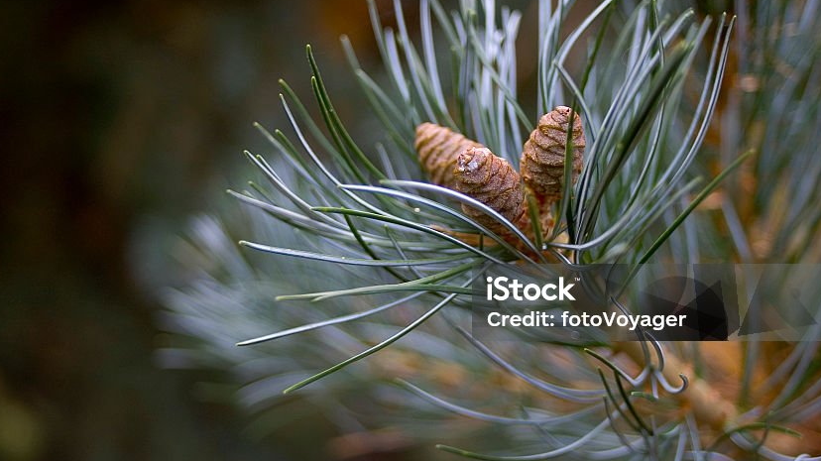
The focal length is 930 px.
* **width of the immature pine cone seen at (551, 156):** 1.1cm.
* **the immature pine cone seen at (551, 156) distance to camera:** 16.7cm.
